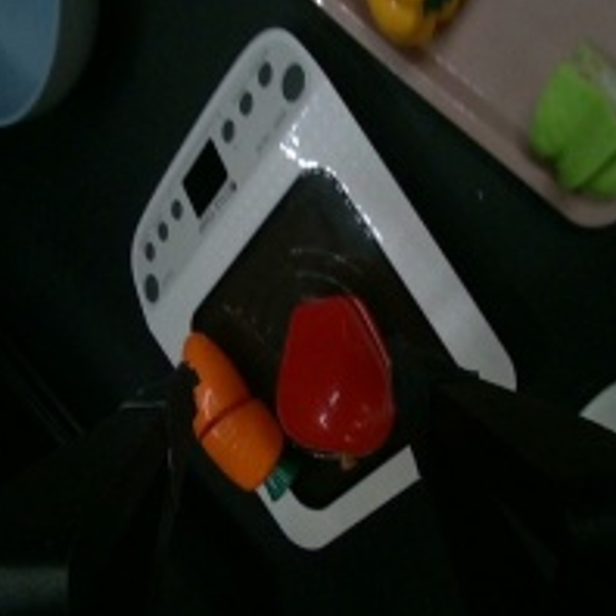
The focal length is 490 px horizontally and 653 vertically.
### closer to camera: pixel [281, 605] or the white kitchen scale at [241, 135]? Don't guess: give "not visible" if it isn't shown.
the white kitchen scale at [241, 135]

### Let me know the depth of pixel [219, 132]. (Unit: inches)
9.5 inches

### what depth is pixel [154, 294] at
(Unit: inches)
11.1 inches

